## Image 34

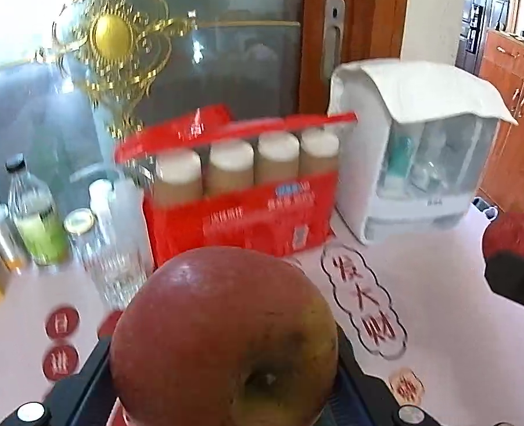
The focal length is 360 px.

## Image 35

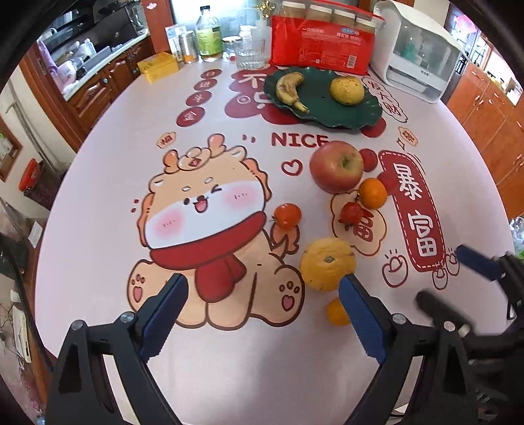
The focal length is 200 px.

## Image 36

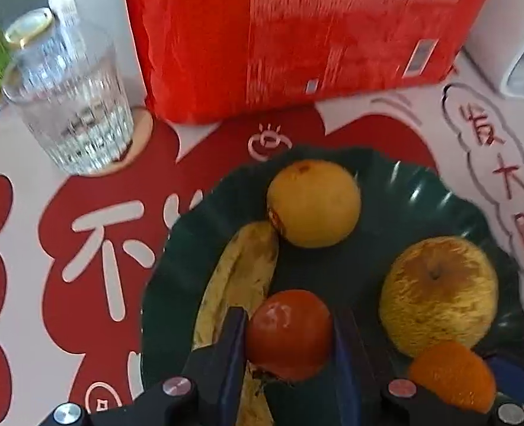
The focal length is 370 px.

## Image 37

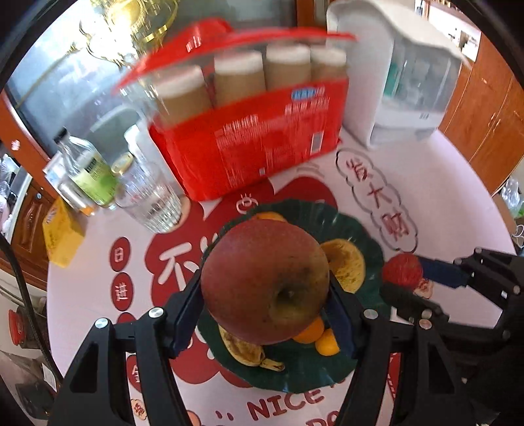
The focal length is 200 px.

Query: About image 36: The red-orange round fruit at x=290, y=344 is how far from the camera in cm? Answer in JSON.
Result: {"answer_cm": 10.3}
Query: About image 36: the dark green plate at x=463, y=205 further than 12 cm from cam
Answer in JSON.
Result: {"answer": true}
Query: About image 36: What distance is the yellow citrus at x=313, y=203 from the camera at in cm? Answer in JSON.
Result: {"answer_cm": 18.8}
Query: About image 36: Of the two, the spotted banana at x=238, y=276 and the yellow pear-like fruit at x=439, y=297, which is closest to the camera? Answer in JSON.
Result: {"answer": "yellow pear-like fruit"}
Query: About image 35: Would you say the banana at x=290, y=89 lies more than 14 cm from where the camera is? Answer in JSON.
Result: {"answer": true}
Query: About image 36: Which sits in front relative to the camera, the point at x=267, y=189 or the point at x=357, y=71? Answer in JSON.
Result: {"answer": "point at x=267, y=189"}
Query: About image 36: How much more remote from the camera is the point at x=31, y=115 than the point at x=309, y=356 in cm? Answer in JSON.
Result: {"answer_cm": 8.5}
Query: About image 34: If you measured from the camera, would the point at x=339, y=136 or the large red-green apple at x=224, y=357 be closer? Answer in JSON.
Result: {"answer": "large red-green apple at x=224, y=357"}
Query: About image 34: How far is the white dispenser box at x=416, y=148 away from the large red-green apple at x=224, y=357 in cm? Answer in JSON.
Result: {"answer_cm": 51.4}
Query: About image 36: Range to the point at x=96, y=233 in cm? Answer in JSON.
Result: {"answer_cm": 22.6}
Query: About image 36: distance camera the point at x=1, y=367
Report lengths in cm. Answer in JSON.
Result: {"answer_cm": 17.9}
